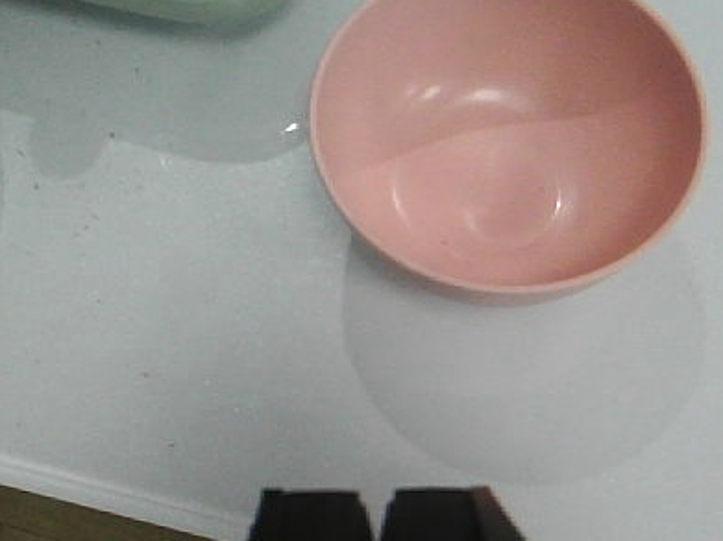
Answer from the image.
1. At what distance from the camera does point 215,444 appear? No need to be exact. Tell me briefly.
About 33 centimeters.
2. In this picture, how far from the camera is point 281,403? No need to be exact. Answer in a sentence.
Point 281,403 sits about 33 centimeters away.
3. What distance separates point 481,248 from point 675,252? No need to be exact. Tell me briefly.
8 centimeters or so.
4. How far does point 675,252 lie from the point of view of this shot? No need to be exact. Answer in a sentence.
The camera is 36 centimeters from point 675,252.
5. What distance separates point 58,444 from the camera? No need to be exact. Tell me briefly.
Maybe 33 centimeters.
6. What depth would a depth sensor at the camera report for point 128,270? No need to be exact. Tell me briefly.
36 centimeters.
